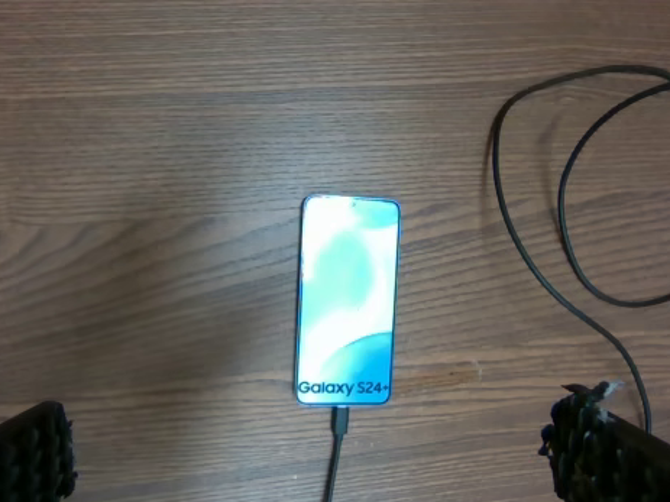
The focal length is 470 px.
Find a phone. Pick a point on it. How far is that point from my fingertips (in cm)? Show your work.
Where the fingertips would meet: pixel (293, 427), depth: about 9.5 cm
Phone: pixel (349, 233), depth: about 35.3 cm
Forward = object depth - fingertip depth = 35.3 - 9.5 = 25.8 cm
Right of the fingertips: about 3.9 cm
Down from the fingertips: about -5.4 cm
Total distance = sqrt(forward^2 + right^2 + down^2) = sqrt(25.8^2 + 3.9^2 + (-5.4)^2) = 26.6 cm
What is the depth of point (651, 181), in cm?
40.2
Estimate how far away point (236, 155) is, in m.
0.347
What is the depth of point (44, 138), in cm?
32.6
